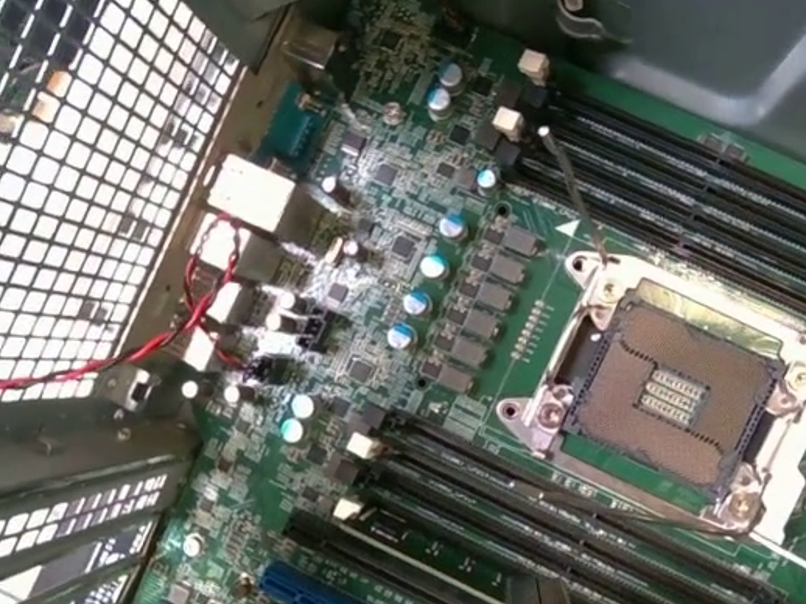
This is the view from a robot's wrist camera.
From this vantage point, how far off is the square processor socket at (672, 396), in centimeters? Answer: 20.9 cm.
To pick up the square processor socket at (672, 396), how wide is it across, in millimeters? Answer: 58 mm.
